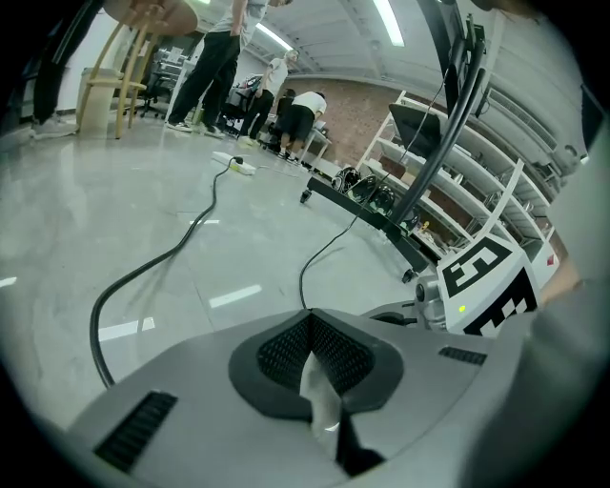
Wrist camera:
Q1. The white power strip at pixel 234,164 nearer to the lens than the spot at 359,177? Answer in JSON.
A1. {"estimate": true}

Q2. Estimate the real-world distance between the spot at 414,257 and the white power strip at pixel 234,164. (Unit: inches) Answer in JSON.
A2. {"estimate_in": 32.1}

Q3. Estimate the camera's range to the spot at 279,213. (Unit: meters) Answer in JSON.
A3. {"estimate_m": 0.416}

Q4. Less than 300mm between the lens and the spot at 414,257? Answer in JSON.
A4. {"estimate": false}

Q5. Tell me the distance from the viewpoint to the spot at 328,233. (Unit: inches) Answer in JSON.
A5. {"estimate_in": 18.8}

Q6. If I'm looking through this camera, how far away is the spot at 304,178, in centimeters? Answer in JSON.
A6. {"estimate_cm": 134.3}

